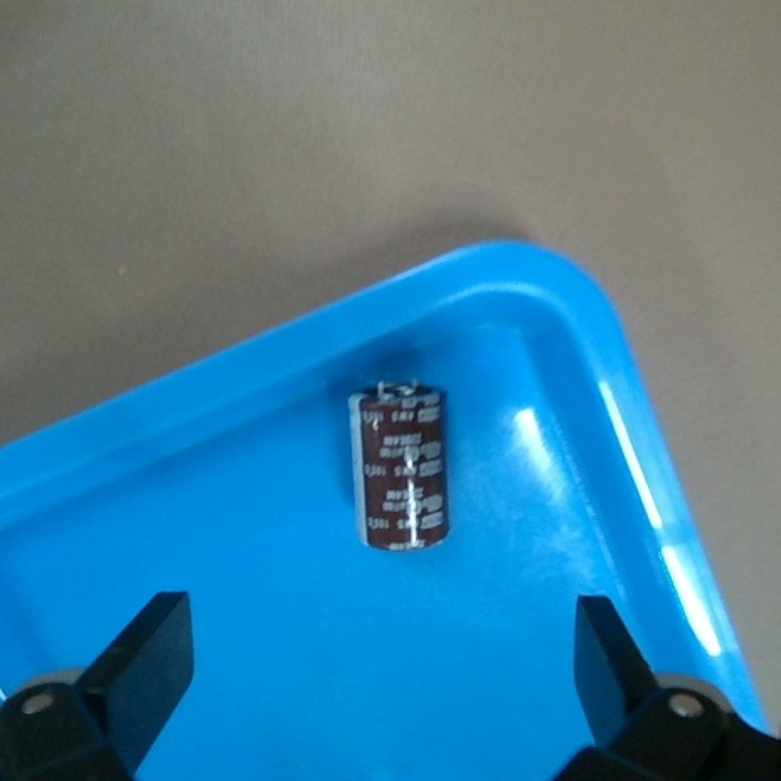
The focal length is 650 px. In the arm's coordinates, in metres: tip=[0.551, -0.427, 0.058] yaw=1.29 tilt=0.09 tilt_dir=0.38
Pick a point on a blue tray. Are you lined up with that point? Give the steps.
Blue tray: at (354, 662)
Where the gripper would land: (384, 538)
Gap right in the image ≈ -0.013 m
Gap up in the image ≈ -0.046 m
Image right, in the arm's axes = (cos(yaw), sin(yaw)) = (cos(1.29), sin(1.29)) = (0.277, 0.961)
Image up, in the arm's axes = (-sin(yaw), cos(yaw)) = (-0.961, 0.277)
Move = gap right × image right + gap up × image up = -0.013 × (0.277, 0.961) + (-0.046) × (-0.961, 0.277) = (0.041, -0.025) m
Target = tip + move = (0.551, -0.427) + (0.041, -0.025) = (0.592, -0.452) m
Distance to move = √(0.041² + (-0.025)²) = 0.048 m
Lined up (within 0.02 m)? 0.048 ≥ 0.02, so no
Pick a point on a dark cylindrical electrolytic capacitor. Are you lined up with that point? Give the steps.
Dark cylindrical electrolytic capacitor: at (398, 419)
Where the gripper would land: (384, 538)
Gap right in the image ≈ 0.006 m
Gap up in the image ≈ 0.049 m
Image right, in the arm's axes = (cos(yaw), sin(yaw)) = (cos(1.29), sin(1.29)) = (0.277, 0.961)
Image up, in the arm's axes = (-sin(yaw), cos(yaw)) = (-0.961, 0.277)
Move = gap right × image right + gap up × image up = 0.006 × (0.277, 0.961) + 0.049 × (-0.961, 0.277) = (-0.045, 0.019) m
Target = tip + move = (0.551, -0.427) + (-0.045, 0.019) = (0.506, -0.408) m
Distance to move = √((-0.045)² + 0.019²) = 0.049 m
Lined up (within 0.02 m)? 0.049 ≥ 0.02, so no
